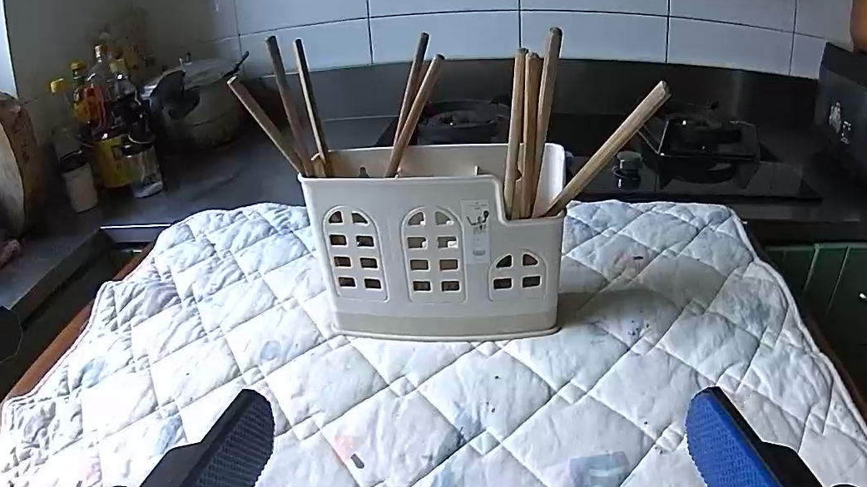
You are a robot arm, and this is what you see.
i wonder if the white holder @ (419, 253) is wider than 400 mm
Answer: Nope.
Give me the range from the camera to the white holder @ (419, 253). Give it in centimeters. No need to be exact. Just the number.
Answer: 38
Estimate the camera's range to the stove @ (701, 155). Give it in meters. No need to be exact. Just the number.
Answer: 0.82
